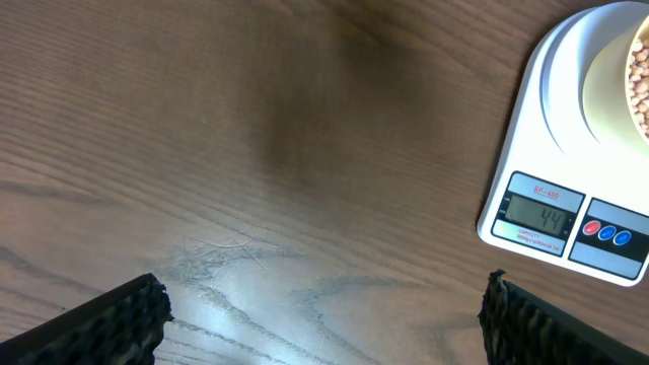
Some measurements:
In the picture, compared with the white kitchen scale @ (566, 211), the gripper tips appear lower.
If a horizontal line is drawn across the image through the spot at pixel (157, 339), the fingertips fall above it.
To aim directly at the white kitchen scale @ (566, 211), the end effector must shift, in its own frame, down.
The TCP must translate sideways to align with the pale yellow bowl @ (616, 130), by 20.4 centimetres right.
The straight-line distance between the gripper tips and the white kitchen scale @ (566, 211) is 26.0 centimetres.
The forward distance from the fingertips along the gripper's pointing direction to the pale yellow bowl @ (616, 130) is 15.2 centimetres.
